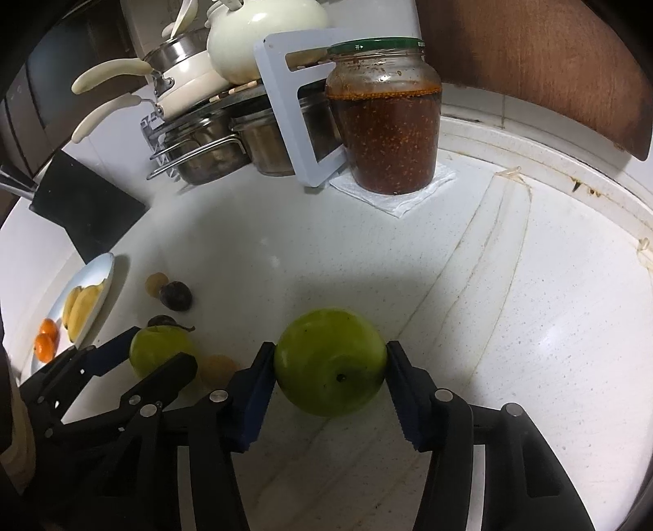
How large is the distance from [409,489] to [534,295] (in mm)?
143

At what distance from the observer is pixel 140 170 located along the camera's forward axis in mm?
402

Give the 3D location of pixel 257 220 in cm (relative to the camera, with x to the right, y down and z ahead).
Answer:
(-7.5, -6.3, 24.8)

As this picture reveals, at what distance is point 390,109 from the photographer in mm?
152

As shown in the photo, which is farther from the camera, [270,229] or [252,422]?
[270,229]

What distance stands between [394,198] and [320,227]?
0.07 m

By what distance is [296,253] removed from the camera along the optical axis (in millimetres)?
203

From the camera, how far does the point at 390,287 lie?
0.16m

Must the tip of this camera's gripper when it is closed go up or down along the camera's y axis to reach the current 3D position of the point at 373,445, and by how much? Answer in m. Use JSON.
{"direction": "down", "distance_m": 0.045}

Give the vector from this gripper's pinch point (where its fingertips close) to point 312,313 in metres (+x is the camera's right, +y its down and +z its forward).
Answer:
(-0.008, -0.023, -0.022)

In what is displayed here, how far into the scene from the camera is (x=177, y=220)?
31.0 centimetres

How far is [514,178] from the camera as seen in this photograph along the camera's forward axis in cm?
20.9

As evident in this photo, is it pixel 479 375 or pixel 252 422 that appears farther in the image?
pixel 479 375

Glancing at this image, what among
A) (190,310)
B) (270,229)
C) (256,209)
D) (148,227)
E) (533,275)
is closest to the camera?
(533,275)

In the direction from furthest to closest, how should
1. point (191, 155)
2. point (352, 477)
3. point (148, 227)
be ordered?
point (148, 227) → point (191, 155) → point (352, 477)

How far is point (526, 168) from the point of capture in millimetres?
204

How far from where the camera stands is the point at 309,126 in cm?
20.1

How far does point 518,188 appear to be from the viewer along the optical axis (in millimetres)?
199

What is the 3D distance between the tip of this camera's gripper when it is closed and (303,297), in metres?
0.06

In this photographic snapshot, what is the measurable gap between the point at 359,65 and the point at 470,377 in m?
0.22

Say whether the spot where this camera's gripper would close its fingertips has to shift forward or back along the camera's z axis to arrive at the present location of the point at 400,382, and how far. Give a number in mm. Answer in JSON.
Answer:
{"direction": "back", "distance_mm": 42}

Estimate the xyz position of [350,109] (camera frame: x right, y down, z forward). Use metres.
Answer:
(0.016, -0.136, 0.165)

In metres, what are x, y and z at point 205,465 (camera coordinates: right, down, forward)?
(-0.031, 0.045, 0.044)

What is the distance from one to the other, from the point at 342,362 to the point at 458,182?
0.22m

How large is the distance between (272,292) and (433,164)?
0.18 meters

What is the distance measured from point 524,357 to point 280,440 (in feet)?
0.48

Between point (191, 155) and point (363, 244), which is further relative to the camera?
point (191, 155)
